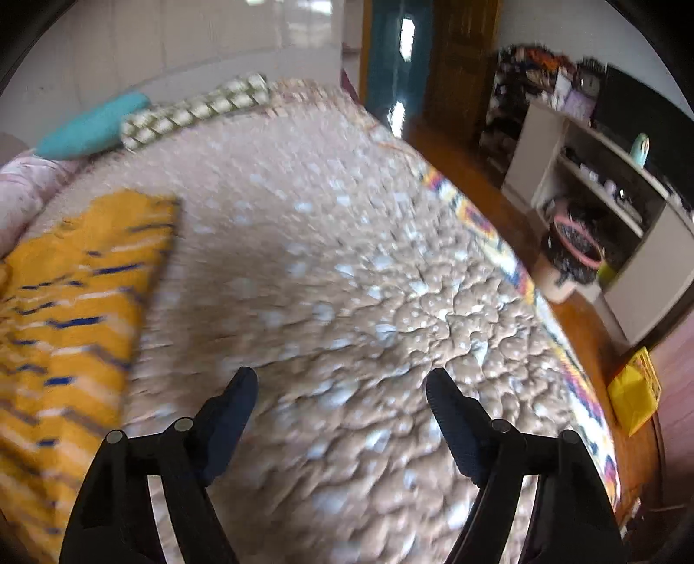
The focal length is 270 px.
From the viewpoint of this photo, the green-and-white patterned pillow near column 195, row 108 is 45 cm away.
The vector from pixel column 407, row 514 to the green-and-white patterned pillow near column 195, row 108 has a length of 77 cm.
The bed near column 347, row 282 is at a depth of 17 cm.
